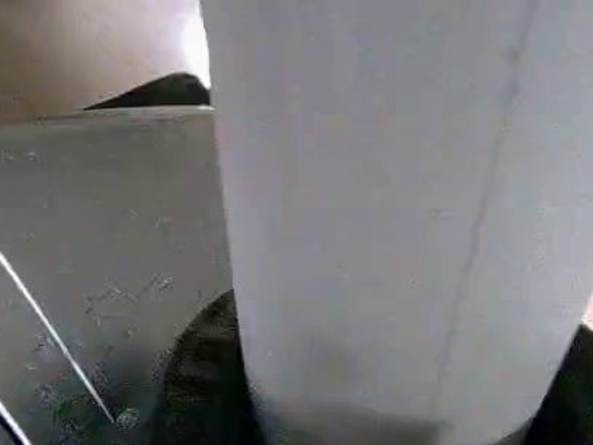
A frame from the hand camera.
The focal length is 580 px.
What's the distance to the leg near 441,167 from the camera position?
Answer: 0.049 m
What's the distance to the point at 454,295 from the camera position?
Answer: 0.056 m
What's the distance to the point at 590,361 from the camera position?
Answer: 0.073 m
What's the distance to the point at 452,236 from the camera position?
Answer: 0.053 m
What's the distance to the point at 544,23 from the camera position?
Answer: 0.043 m
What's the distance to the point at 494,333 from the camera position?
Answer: 0.060 m
